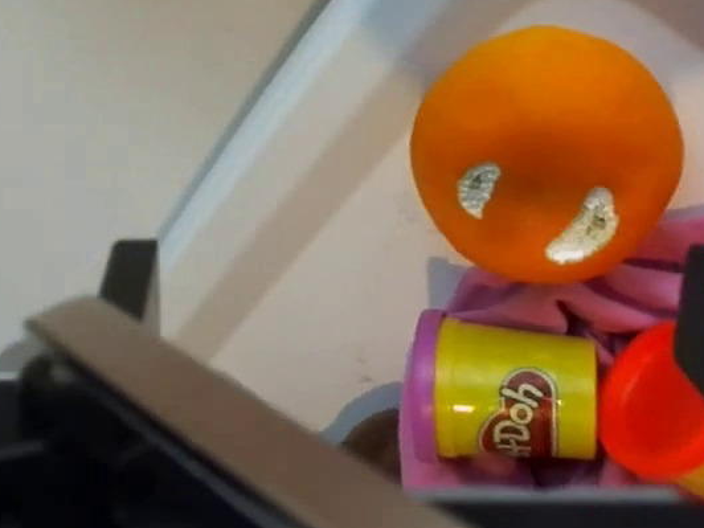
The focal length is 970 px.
Prompt: How much jaw opening does the yellow Play-Doh can require, in metres? Format: JSON
Response: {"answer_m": 0.050}

Prompt: distance from camera to the orange ball, in metres? Format: JSON
Response: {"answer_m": 0.263}

Prompt: What's the 3D distance the orange ball located at (547, 148) to the yellow Play-Doh can located at (519, 391), in metres? Format: JSON
Response: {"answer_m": 0.084}

